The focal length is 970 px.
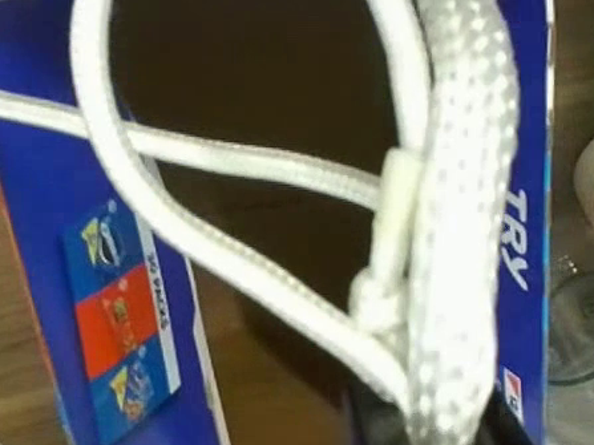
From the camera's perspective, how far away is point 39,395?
57.5cm

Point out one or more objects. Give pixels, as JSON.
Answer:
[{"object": "white ropes", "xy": [469, 134]}]

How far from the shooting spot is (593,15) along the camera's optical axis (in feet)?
1.74

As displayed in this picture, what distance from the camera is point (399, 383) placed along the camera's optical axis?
0.534ft

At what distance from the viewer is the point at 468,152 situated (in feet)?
0.53

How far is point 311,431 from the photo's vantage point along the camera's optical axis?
0.56m

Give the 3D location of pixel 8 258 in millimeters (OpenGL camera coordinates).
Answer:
(-160, -20, -534)

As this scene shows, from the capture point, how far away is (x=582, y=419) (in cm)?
56.1

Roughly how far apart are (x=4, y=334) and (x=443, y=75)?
0.44 metres

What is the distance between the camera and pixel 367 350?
0.17 m

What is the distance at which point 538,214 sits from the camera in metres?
0.31

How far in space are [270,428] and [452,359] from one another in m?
0.42

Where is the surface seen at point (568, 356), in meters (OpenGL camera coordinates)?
(0.151, -0.076, -0.549)
